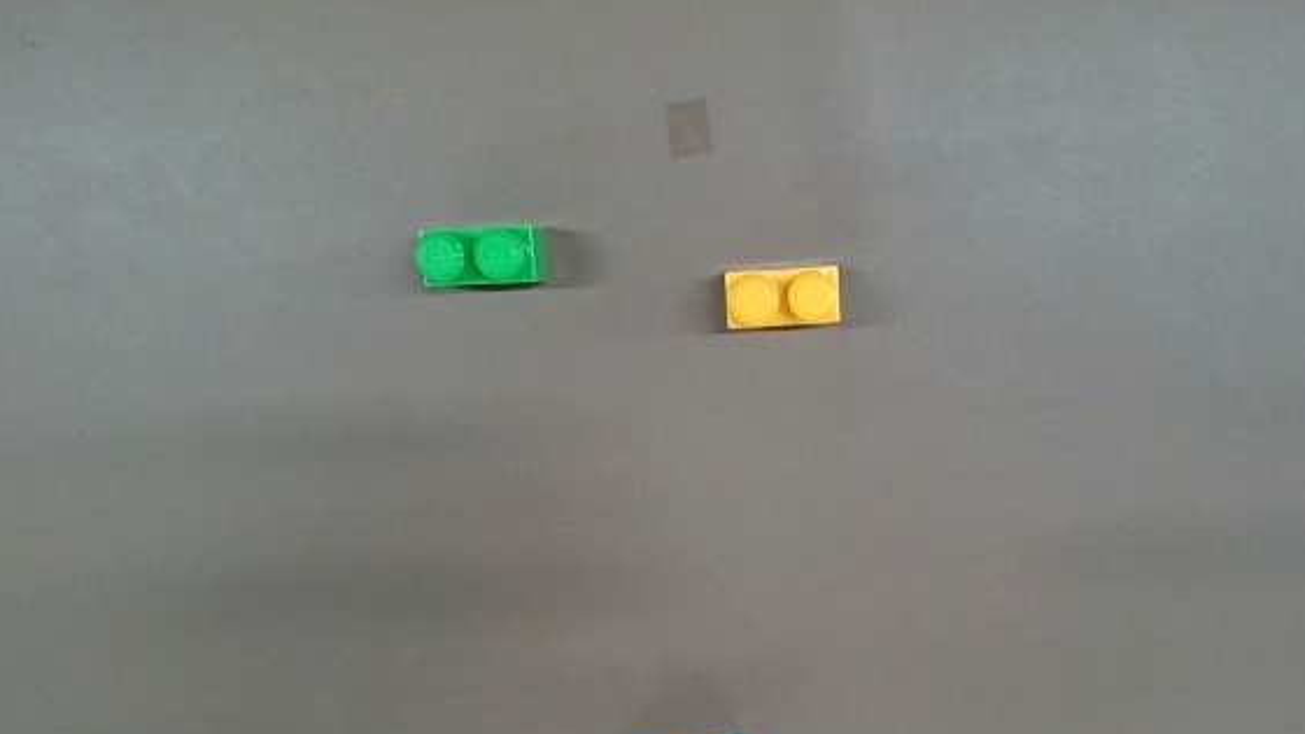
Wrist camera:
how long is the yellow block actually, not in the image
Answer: About 61 mm
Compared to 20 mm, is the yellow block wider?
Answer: Yes
